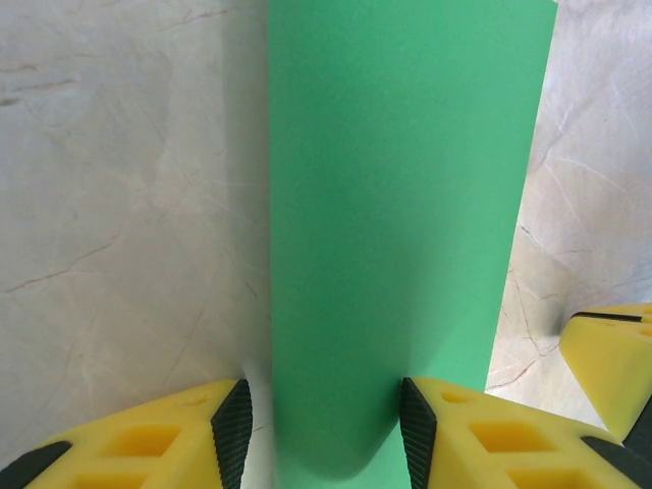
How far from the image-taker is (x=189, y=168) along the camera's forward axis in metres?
0.073

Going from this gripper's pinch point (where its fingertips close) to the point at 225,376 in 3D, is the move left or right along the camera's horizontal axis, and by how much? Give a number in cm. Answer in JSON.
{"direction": "left", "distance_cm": 2.2}

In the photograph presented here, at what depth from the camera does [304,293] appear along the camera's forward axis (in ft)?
0.294

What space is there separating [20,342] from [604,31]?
0.169m

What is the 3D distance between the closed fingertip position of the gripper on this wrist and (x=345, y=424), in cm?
1.6

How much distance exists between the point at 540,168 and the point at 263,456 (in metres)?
0.116

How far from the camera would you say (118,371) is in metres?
0.077

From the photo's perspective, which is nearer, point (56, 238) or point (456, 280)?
point (56, 238)

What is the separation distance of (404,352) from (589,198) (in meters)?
0.095

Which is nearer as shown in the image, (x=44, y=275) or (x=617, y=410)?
(x=44, y=275)

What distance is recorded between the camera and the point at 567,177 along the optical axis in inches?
5.23

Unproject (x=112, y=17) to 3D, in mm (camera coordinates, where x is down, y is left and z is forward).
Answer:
(-35, 32, 61)

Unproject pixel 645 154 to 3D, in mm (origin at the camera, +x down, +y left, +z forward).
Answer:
(-36, -127, 155)

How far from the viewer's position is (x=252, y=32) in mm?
71

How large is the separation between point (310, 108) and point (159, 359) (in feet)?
0.191

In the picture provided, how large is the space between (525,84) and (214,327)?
0.103m

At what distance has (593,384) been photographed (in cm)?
13.7

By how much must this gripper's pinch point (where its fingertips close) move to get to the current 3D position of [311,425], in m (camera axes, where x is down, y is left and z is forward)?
(0.010, 0.003, 0.008)

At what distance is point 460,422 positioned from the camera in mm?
67

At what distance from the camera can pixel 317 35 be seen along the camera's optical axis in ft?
0.242

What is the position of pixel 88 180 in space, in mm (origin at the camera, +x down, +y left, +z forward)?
(-11, 38, 65)

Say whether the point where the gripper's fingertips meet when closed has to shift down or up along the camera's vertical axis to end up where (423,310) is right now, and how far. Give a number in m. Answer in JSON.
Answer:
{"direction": "up", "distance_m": 0.018}

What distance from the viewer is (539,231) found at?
0.134 metres

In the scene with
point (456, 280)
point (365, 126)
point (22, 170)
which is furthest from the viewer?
point (456, 280)

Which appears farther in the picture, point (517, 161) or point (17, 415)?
point (517, 161)

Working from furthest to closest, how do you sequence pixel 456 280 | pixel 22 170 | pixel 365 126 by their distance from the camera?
1. pixel 456 280
2. pixel 365 126
3. pixel 22 170

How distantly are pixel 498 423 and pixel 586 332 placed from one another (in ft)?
0.324
